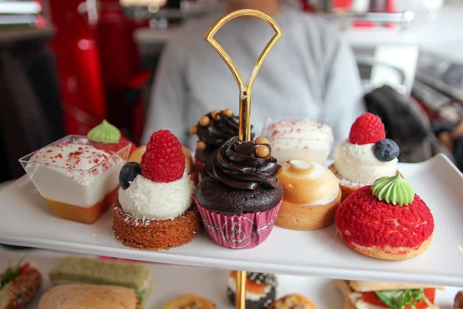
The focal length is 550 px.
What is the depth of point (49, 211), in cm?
32.6
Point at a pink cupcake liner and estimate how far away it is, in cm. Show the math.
Location: (238, 226)
Endpoints: (204, 225), (272, 227)
Size in pixels = sqrt((272 - 204)^2 + (227 - 225)^2) = 68 px
Actual size ≈ 3.6 cm
Distance = focal length * actual size / size in pixels = 550 * 3.6 / 68 = 29.1 cm
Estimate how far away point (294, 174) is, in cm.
32.3
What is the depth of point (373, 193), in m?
0.302
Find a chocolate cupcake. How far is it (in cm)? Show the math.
Location: (240, 193)
Endpoints: (233, 248), (248, 141)
Size in pixels = sqrt((248 - 233)^2 + (248 - 141)^2) = 108 px
Actual size ≈ 5.7 cm
Distance = focal length * actual size / size in pixels = 550 * 5.7 / 108 = 29.0 cm
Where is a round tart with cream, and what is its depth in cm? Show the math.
Location: (156, 197)
Endpoints: (150, 249), (164, 130)
Size in pixels = sqrt((164 - 150)^2 + (249 - 130)^2) = 120 px
Actual size ≈ 6.5 cm
Distance = focal length * actual size / size in pixels = 550 * 6.5 / 120 = 29.8 cm
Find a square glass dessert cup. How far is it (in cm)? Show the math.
Location: (77, 175)
Endpoints: (30, 177), (118, 173)
Size in pixels = sqrt((118 - 30)^2 + (177 - 173)^2) = 88 px
Actual size ≈ 5.1 cm
Distance = focal length * actual size / size in pixels = 550 * 5.1 / 88 = 31.9 cm
